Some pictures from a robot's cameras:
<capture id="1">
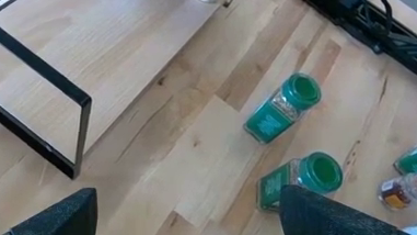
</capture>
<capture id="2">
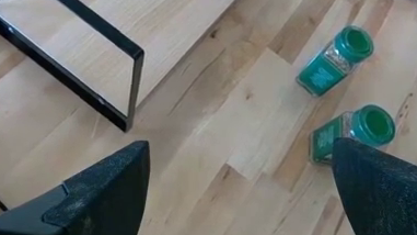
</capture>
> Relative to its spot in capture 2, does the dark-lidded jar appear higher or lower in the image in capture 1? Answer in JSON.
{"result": "lower"}
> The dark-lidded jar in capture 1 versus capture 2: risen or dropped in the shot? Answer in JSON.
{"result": "dropped"}
